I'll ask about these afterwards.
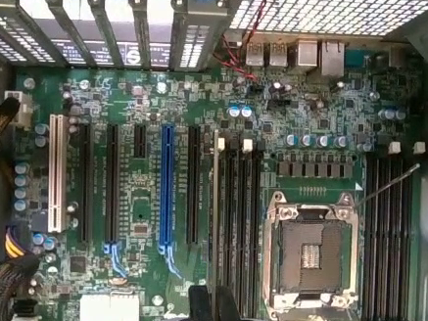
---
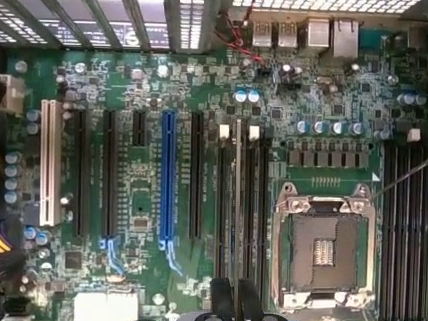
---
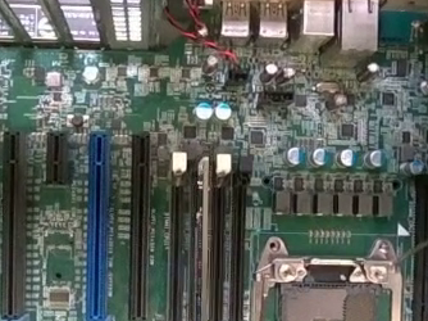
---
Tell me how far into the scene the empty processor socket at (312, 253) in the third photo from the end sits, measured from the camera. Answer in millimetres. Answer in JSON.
{"value_mm": 310}
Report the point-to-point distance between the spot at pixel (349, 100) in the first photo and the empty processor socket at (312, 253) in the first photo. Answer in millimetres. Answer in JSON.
{"value_mm": 125}
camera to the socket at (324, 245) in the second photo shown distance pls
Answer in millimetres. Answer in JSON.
{"value_mm": 291}
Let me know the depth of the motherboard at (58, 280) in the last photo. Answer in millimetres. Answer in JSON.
{"value_mm": 239}
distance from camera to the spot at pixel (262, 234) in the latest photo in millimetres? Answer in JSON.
{"value_mm": 254}
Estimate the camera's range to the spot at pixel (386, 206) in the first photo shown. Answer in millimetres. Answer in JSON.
{"value_mm": 318}
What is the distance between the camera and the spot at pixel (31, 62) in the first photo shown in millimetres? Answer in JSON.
{"value_mm": 273}
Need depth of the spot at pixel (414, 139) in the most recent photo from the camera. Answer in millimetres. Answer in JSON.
{"value_mm": 271}
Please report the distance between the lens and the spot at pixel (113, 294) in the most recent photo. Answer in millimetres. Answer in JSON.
{"value_mm": 242}
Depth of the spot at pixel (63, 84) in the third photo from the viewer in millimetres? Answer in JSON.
{"value_mm": 249}
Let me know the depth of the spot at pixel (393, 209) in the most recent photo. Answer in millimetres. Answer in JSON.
{"value_mm": 265}
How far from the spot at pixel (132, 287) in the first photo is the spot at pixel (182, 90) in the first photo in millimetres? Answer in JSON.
{"value_mm": 157}
